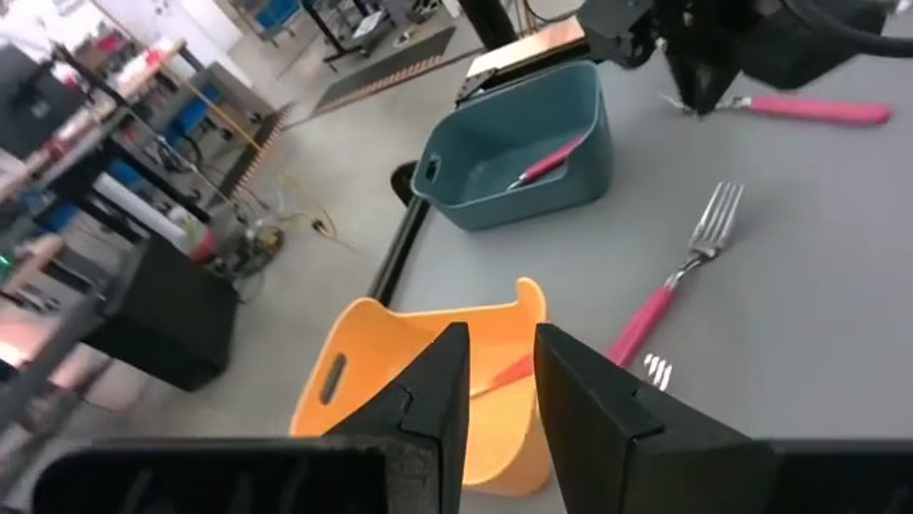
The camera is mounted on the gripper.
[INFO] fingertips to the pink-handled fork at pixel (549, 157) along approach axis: 43 centimeters
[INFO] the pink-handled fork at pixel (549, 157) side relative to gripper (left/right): Right
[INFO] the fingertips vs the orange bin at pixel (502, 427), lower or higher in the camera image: Higher
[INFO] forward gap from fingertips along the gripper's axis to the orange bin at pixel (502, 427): 19 centimeters
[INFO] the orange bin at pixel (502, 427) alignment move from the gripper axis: Right: 2 centimeters; down: 18 centimeters
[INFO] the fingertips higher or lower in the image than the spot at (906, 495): Higher
